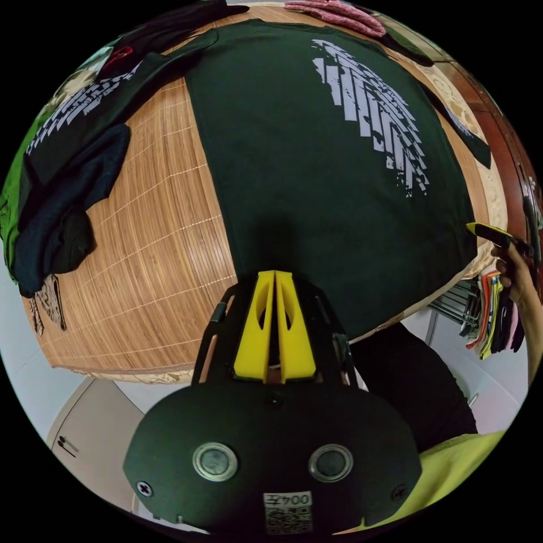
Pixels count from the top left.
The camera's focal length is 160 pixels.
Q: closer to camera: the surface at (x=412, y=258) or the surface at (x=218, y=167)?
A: surface at (x=218, y=167)
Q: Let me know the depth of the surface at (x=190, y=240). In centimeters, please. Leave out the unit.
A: 19.0
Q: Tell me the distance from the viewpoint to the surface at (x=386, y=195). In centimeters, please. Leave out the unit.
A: 19.8
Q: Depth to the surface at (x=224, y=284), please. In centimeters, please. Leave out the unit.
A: 20.6
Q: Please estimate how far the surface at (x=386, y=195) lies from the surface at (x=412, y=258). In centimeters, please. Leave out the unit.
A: 12.2
